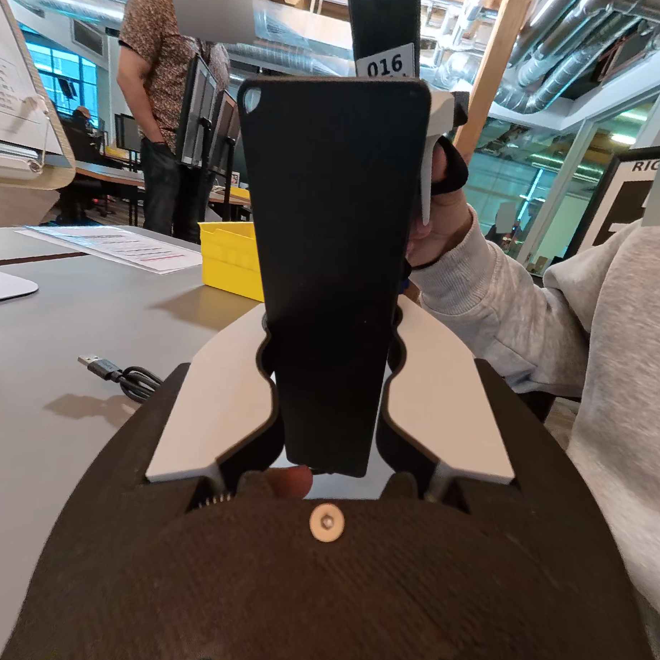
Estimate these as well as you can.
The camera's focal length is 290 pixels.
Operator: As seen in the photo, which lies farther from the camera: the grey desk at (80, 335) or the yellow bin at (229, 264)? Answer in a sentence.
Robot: The yellow bin sits farther back.
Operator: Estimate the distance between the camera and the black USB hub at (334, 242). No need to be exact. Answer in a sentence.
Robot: That's 9 cm.
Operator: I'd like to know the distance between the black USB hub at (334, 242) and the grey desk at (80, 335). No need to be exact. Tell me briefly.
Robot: approx 33 cm
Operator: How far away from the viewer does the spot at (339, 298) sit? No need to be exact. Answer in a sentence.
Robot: That's 10 cm.
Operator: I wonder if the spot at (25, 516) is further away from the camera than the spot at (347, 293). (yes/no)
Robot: yes
